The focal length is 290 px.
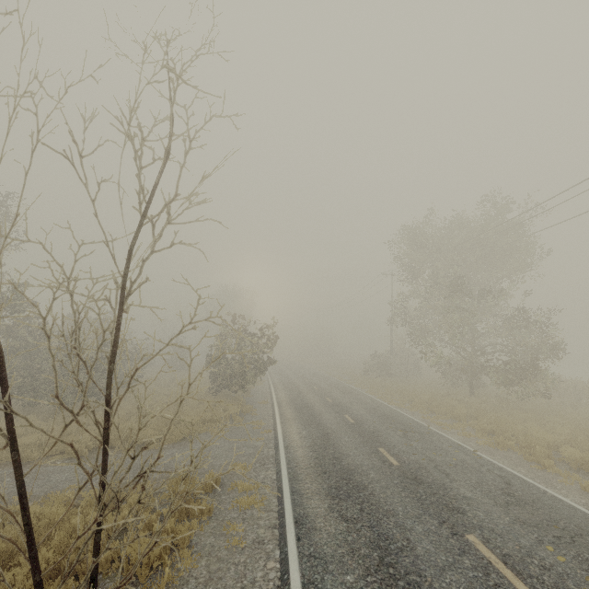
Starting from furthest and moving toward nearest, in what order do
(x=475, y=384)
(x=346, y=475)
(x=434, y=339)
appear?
1. (x=475, y=384)
2. (x=434, y=339)
3. (x=346, y=475)

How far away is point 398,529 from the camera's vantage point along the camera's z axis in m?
6.24

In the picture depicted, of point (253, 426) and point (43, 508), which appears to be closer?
point (43, 508)

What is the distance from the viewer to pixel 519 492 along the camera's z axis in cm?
792

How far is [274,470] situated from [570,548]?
7.15m

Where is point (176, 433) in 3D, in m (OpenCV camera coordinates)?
(-5.27, 6.21, 13.12)

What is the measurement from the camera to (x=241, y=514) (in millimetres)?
7188

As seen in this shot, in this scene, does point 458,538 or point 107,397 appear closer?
point 107,397

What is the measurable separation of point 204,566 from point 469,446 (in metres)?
10.9

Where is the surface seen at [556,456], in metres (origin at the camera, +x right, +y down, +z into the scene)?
(9.95, 6.14, 11.19)

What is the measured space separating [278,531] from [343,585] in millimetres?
2055

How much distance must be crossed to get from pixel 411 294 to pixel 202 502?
20.1 meters

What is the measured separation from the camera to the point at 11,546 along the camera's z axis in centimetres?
537

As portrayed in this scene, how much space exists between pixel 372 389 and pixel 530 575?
21.2 meters

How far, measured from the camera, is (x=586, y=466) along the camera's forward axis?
9.73 metres

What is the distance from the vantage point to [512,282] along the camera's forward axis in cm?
2144

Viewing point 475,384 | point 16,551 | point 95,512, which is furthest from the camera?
point 475,384

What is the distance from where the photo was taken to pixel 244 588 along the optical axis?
5.05 m

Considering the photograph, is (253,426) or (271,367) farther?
(271,367)

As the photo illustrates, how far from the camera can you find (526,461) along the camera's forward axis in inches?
416

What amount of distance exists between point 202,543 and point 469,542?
541 centimetres

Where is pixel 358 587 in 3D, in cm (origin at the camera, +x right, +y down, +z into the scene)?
(105, 480, 482)
